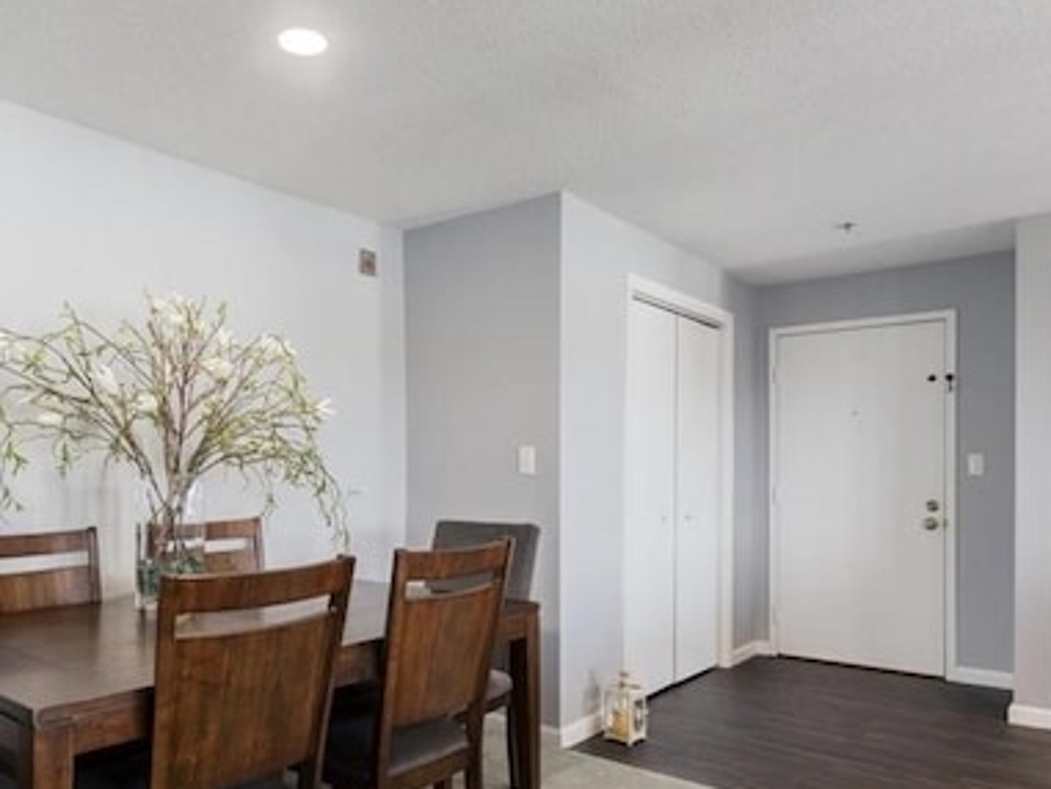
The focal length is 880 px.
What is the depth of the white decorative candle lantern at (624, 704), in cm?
361.1
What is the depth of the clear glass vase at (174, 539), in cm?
241.0
